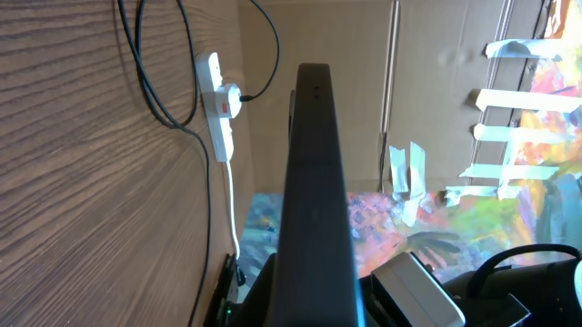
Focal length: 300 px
What's the camera's distance to the surface at (557, 116) (cm)?
96.8
Distance of the surface at (182, 148) from the lens (cm)?
42.6
Please tell me the depth of the surface at (501, 45) as seen from the camera. (Unit: cm)
86.6
